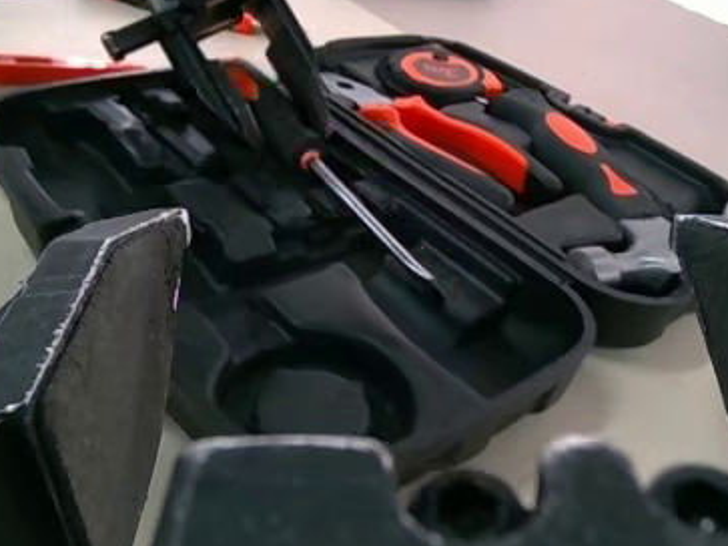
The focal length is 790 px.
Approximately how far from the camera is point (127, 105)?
1.204 feet

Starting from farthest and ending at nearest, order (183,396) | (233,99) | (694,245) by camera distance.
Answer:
(233,99) → (183,396) → (694,245)

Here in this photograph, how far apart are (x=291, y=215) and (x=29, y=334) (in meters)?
0.24

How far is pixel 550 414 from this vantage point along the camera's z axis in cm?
27.4

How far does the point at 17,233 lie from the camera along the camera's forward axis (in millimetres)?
313

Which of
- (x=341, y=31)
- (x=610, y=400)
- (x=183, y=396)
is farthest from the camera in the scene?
(x=341, y=31)

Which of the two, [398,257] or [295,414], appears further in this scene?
[398,257]

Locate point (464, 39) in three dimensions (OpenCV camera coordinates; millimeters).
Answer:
(78, -182, 602)

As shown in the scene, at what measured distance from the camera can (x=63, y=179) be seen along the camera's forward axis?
32.9 centimetres

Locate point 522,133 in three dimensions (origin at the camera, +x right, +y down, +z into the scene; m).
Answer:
(0.080, -0.071, 0.396)

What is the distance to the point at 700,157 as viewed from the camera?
1.592 ft

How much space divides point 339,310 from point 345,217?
6.1 centimetres

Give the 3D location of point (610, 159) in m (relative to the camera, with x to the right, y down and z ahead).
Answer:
(0.120, -0.056, 0.382)

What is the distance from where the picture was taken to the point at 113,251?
0.258 ft

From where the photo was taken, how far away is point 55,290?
7.1cm

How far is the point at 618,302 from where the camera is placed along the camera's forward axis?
0.29 metres

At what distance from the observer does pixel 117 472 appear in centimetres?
7.3

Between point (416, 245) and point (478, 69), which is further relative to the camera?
point (478, 69)

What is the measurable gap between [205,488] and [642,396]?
0.26 meters

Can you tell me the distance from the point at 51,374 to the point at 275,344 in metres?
0.20

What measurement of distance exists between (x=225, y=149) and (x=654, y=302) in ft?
0.62

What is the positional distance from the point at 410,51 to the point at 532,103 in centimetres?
9.4
